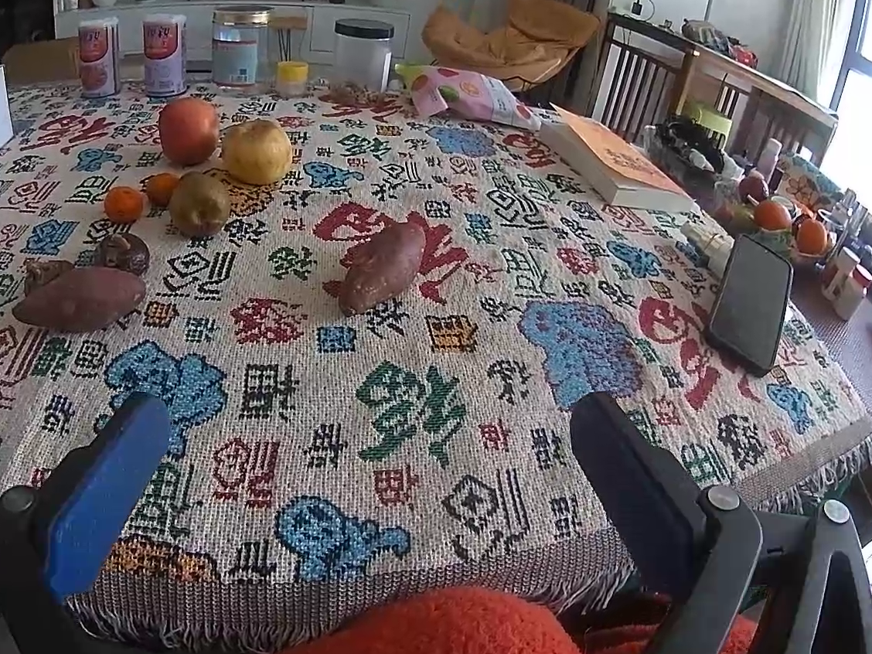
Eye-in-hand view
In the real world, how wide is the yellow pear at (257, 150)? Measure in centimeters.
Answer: roughly 6.6 centimeters
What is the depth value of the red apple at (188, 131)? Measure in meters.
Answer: roughly 0.424 meters
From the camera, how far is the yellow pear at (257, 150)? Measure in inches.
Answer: roughly 16.1 inches
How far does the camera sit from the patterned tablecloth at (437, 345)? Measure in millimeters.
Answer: roughly 295 millimeters
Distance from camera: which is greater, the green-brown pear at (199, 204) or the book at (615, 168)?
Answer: the book
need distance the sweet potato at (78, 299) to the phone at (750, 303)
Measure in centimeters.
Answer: roughly 52.7 centimeters
